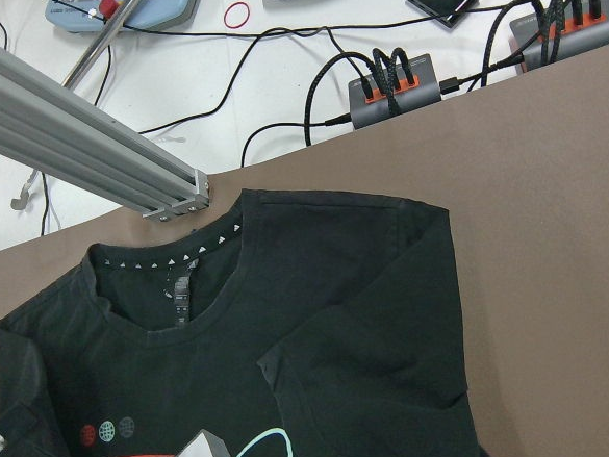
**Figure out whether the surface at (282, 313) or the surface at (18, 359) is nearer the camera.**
The surface at (282, 313)

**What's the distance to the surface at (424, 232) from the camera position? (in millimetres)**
370 millimetres

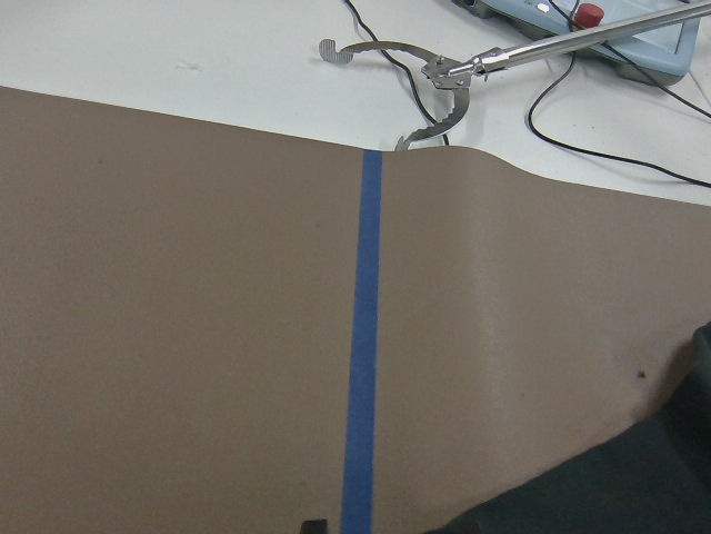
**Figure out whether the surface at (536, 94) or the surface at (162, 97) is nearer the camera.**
The surface at (162, 97)

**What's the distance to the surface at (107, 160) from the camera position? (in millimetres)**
242 millimetres

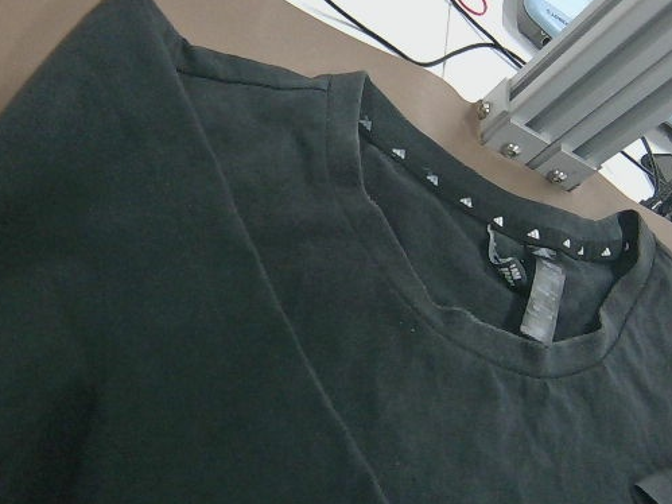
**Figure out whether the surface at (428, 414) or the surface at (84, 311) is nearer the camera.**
The surface at (84, 311)

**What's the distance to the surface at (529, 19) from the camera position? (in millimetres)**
610 millimetres

